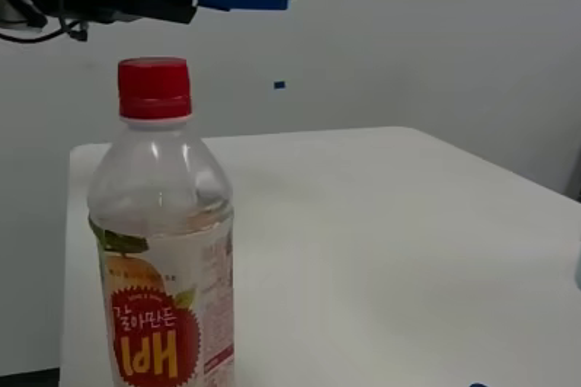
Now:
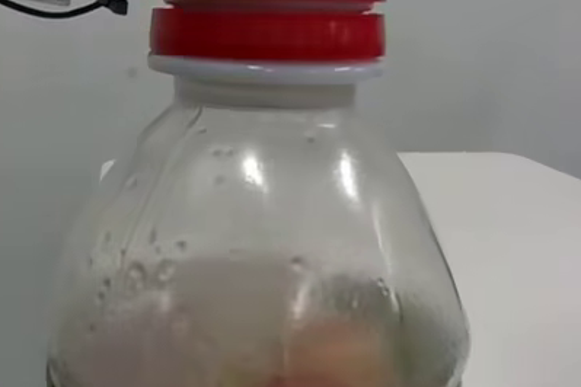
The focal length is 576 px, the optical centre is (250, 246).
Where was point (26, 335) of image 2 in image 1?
[2, 311]
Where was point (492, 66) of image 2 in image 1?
[405, 49]
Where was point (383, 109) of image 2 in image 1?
[312, 91]
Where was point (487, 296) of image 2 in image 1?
[354, 231]
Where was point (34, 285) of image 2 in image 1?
[7, 265]
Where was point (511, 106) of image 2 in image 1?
[424, 84]
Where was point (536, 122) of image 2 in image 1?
[447, 97]
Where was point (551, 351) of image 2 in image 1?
[386, 261]
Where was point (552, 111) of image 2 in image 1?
[460, 86]
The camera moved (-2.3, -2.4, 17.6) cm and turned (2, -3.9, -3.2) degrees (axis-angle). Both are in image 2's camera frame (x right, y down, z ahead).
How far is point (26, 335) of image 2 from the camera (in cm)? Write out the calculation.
Match in image 1: (2, 311)
Lens distortion: small
Corrected for the turn = (2, 311) rotated by (-2, 3.9, 3.2) degrees = (43, 317)
Parallax in y = 317 - 335 = -18 px
Pixels from centre = 317 - 246 = 71 px
Depth = (focal length · move down - pixels from centre · move ahead) / parallax = (576 · (-2.4) - 71 · 17.6) / (-18) = (-1382.4 - 1249.6) / (-18) = -2632 / (-18) = 146.2 cm
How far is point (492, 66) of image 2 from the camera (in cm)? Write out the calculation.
Match in image 1: (405, 49)
Lens distortion: small
Corrected for the turn = (405, 49) rotated by (-2, 3.9, 3.2) degrees = (456, 77)
Parallax in x = 456 - 492 = -36 px
Pixels from centre = 456 - 250 = 206 px
Depth = (focal length · move right - pixels from centre · move ahead) / parallax = (576 · (-2.3) - 206 · 17.6) / (-36) = (-1324.8 - 3625.6) / (-36) = -4950.4 / (-36) = 137.5 cm
